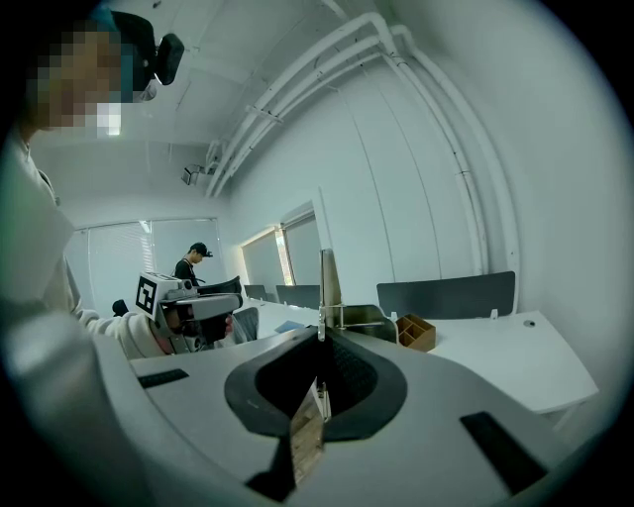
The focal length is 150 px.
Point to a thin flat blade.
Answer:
(327, 280)

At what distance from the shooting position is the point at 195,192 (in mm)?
2163

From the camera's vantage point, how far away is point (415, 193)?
0.81m

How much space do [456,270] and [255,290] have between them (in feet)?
7.72

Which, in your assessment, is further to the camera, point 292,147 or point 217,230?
point 217,230

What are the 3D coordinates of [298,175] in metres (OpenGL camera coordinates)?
(-0.194, 0.787, -1.395)

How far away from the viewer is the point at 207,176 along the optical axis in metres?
2.12

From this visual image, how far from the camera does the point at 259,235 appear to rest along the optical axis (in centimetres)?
213.3

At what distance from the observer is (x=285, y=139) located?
145.2 centimetres

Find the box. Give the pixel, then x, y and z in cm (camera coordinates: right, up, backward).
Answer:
(417, 332), at (47.6, -37.6, -58.7)

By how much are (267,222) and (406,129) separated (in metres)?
1.68

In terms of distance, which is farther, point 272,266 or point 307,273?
point 272,266

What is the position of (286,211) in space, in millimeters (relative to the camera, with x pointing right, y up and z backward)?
(-332, 452, -1538)

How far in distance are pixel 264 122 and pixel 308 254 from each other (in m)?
1.55

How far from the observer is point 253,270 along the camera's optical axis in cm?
249.2

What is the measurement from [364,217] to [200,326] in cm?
107.9

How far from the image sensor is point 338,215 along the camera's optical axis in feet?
3.88

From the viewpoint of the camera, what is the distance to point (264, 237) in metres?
2.13

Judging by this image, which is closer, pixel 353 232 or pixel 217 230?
pixel 353 232
